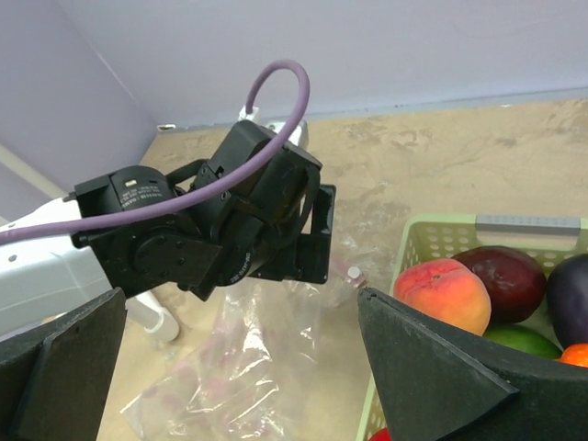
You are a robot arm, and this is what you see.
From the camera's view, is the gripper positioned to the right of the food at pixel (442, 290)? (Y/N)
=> N
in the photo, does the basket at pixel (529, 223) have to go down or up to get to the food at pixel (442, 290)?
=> Down
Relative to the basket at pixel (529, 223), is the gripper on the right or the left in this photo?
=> Left
